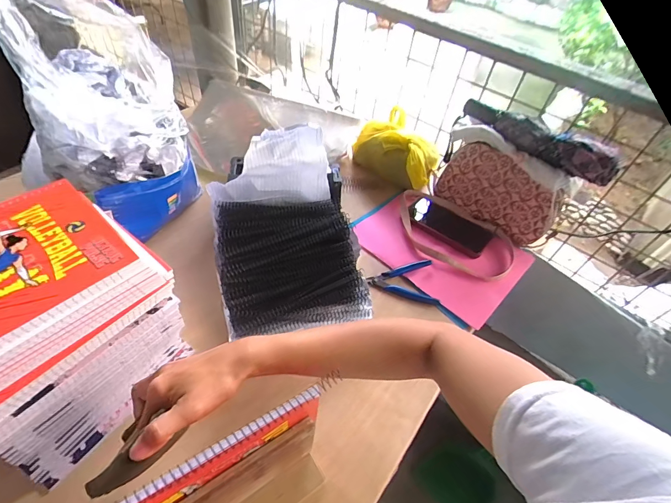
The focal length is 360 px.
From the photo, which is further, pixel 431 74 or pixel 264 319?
pixel 431 74

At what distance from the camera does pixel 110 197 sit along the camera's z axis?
51.6 cm

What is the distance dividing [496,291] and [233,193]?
19.10 inches

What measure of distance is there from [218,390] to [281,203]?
0.383 metres

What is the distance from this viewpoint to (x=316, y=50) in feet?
2.961

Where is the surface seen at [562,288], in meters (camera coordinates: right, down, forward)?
(0.519, 0.084, 0.834)

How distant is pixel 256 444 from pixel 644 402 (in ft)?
3.284

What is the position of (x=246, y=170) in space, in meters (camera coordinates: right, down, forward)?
(-0.140, -0.129, 0.577)

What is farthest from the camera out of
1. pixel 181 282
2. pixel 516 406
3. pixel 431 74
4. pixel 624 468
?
pixel 431 74

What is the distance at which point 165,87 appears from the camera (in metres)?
0.525

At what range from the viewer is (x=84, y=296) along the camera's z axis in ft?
1.000

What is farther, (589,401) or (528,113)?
(528,113)

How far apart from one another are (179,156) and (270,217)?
6.61 inches

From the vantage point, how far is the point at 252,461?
0.326 metres

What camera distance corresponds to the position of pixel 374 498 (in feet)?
1.346

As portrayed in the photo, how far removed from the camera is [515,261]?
2.192 ft

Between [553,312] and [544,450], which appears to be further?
[553,312]

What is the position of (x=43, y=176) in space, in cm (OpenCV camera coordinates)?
(-43.9, -11.3, 54.7)

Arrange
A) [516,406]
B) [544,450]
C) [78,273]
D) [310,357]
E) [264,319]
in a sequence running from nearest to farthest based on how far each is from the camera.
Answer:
[544,450] → [516,406] → [78,273] → [310,357] → [264,319]

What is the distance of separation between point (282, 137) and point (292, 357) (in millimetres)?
373

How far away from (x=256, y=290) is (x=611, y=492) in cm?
44.2

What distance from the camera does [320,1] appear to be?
84.1 cm

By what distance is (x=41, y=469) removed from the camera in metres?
0.382
